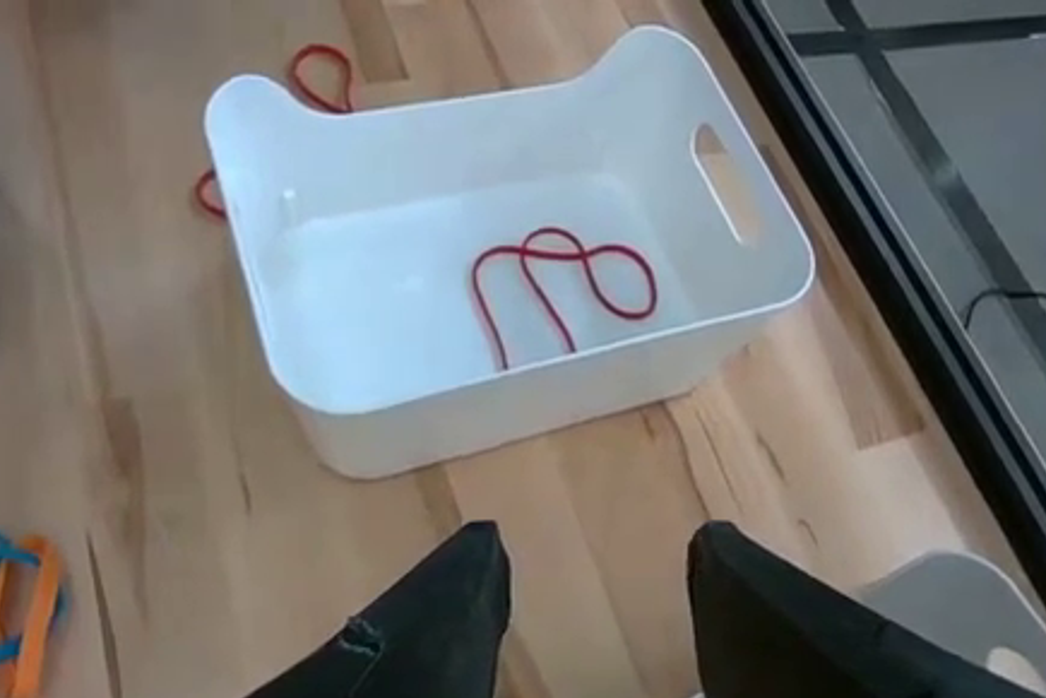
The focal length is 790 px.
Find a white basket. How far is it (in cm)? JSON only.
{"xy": [376, 193], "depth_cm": 34.4}
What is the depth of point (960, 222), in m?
1.67
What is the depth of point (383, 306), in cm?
33.4
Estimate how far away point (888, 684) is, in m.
0.06
